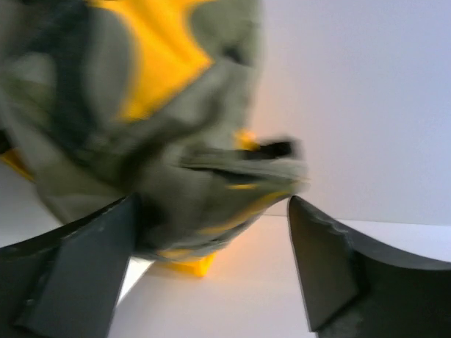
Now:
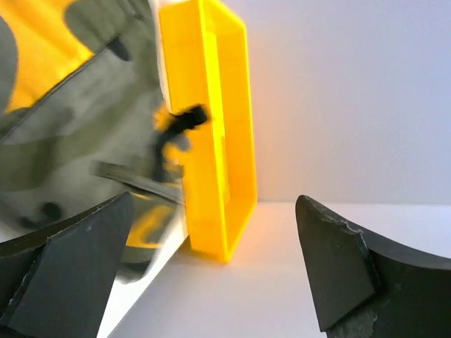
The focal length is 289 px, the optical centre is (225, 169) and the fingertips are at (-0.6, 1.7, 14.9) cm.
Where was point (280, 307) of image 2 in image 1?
[251, 323]
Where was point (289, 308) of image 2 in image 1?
[260, 324]
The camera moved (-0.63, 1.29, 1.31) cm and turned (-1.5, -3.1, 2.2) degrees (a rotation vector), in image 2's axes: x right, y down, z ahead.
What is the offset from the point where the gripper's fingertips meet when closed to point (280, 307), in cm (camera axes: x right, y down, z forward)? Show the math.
In image 1: (251, 323)
Lens distortion: small
With the camera's turn undone = (251, 323) rotated by (1.5, 3.1, -2.2) degrees = (272, 313)
Parallax in x = 272 - 280 = -8 px, too small to triangulate
Estimated depth: about 34.7 cm
Right of the camera: about 6.7 cm
Down from the camera: about 16.7 cm
Offset = (right, down, depth) - fingertips = (6.7, 16.7, 34.7) - (-0.6, 1.7, 14.9) = (7.3, 15.0, 19.8) cm
Would the fingertips close on that exact spot? no
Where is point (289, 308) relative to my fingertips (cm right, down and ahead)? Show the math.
In image 1: (260, 324)
Lens distortion: small
With the camera's turn undone = (260, 324) rotated by (1.5, 3.1, -2.2) degrees = (281, 314)
Parallax in x = 281 - 289 = -8 px, too small to triangulate
Estimated depth: about 34.5 cm
Right of the camera: about 7.7 cm
Down from the camera: about 16.8 cm
Offset = (right, down, depth) - fingertips = (7.7, 16.8, 34.5) - (-0.6, 1.7, 14.9) = (8.3, 15.1, 19.6) cm
Would the fingertips close on that exact spot? no
